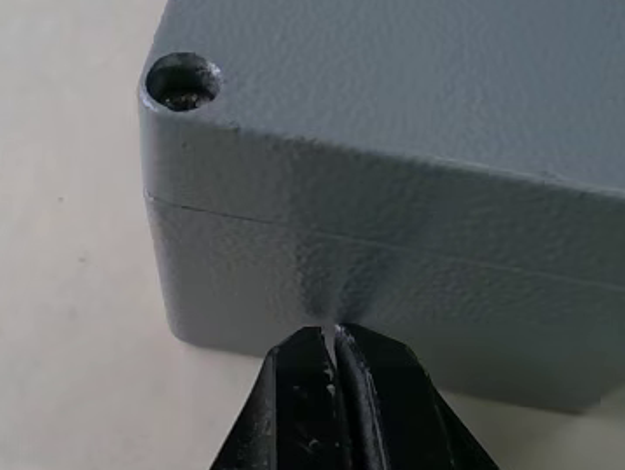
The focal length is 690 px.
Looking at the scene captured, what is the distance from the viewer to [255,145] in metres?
0.07

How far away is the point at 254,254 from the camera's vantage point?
0.09 m

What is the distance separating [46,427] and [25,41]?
0.278ft

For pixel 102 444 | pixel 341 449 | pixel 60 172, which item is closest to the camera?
pixel 341 449

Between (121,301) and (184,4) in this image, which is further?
(121,301)

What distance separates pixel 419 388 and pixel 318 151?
0.03m

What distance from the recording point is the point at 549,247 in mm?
79

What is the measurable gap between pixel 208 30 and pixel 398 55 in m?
0.02

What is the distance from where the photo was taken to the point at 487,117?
7.3 centimetres

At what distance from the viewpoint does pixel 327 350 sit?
89mm

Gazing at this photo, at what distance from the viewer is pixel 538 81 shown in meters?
0.08

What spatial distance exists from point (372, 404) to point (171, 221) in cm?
3.2

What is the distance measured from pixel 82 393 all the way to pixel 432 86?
7.2 centimetres

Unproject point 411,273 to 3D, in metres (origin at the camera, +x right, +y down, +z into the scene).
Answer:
(0.012, 0.005, 0.083)

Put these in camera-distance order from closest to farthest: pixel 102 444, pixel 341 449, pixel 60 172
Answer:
pixel 341 449 → pixel 102 444 → pixel 60 172

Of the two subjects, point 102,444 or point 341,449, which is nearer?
point 341,449

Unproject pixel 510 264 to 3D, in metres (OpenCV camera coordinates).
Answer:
(0.022, 0.003, 0.080)

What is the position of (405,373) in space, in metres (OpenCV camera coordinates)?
(0.011, 0.016, 0.082)

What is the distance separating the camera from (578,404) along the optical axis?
0.11m

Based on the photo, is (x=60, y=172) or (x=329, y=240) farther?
(x=60, y=172)

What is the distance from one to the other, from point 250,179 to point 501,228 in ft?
0.09

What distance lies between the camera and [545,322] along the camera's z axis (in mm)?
88

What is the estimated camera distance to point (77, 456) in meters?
0.10
